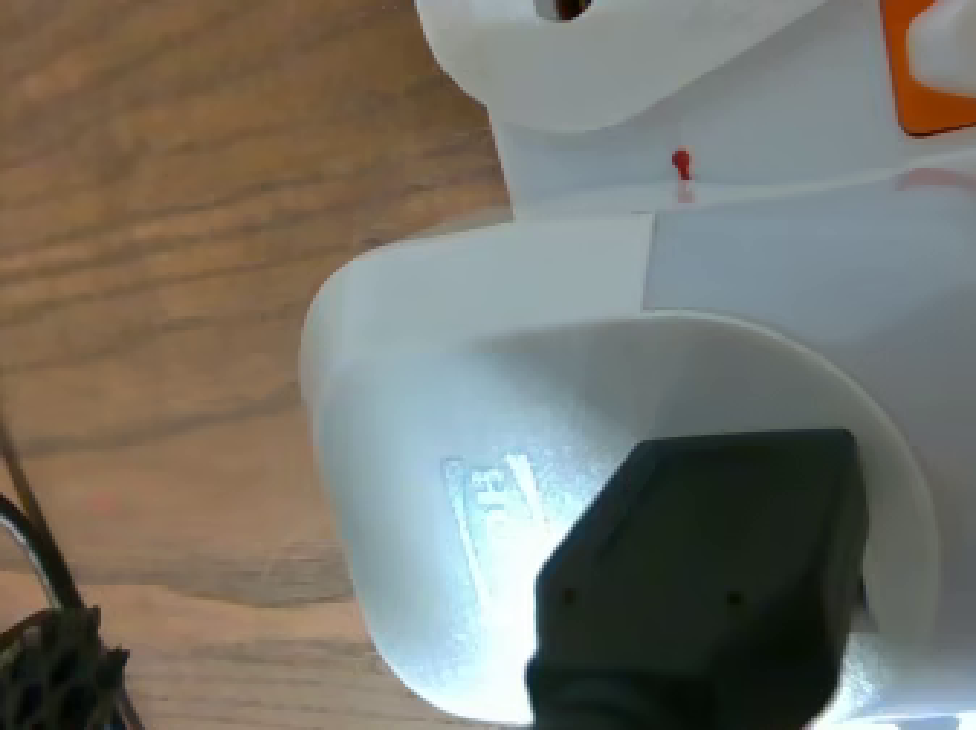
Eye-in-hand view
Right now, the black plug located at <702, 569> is 49 millimetres from the gripper tips.
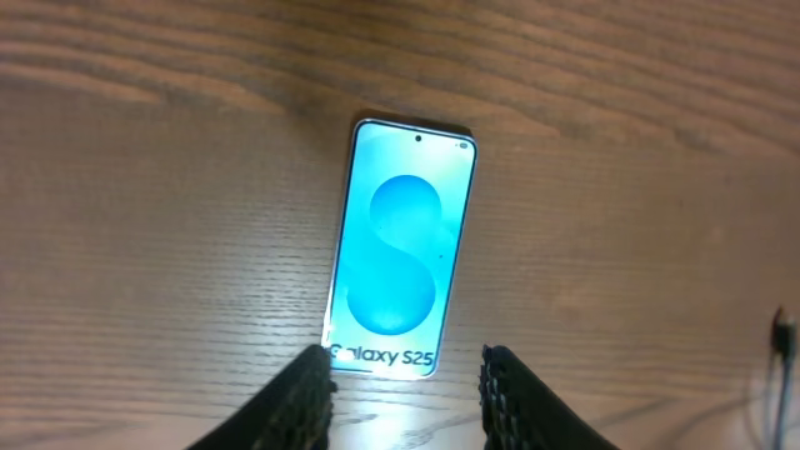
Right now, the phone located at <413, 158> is 144 millimetres from the gripper tips.
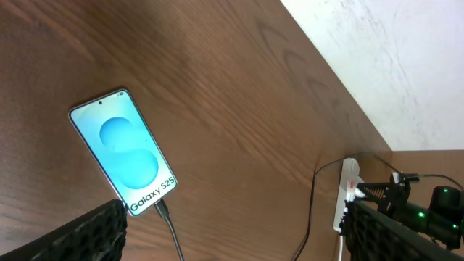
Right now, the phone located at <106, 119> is 229 millimetres from the gripper tips.
